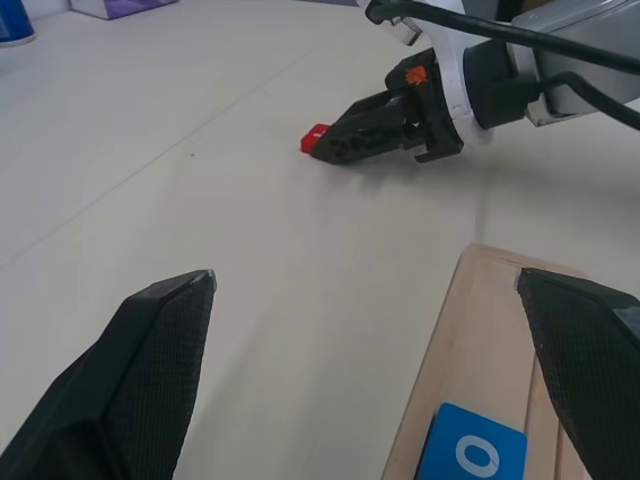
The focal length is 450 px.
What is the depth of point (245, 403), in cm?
17.5
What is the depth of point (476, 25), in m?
0.20
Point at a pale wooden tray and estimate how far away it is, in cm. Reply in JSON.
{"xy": [480, 366], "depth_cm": 18.3}
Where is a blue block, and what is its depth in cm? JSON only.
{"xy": [474, 456], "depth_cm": 14.9}
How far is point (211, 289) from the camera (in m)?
0.10
